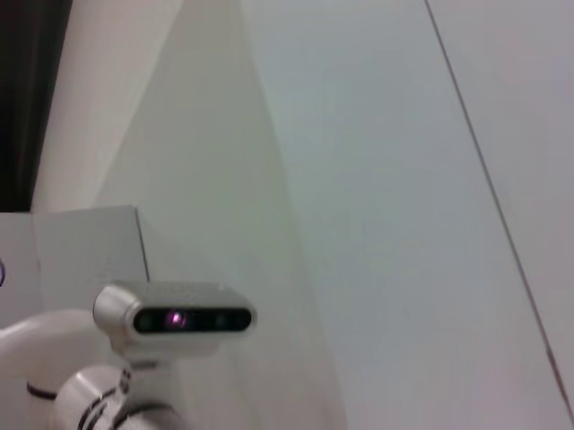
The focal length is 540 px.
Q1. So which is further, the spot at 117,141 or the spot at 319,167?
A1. Of the spot at 117,141 and the spot at 319,167, the one farther from the camera is the spot at 117,141.

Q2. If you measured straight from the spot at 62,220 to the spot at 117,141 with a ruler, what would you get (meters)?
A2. Straight-line distance, the spot at 62,220 to the spot at 117,141: 0.41 m.

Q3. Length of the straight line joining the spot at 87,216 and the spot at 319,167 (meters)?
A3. The spot at 319,167 lies at a distance from the spot at 87,216 of about 1.66 m.

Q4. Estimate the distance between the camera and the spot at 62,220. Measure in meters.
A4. The depth of the spot at 62,220 is 2.28 m.

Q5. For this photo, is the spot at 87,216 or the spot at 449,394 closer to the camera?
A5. Of the spot at 87,216 and the spot at 449,394, the lower depth value goes to the spot at 449,394.

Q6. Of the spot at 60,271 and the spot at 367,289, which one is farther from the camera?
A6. Between the spot at 60,271 and the spot at 367,289, the one that lies farther from the camera is the spot at 60,271.

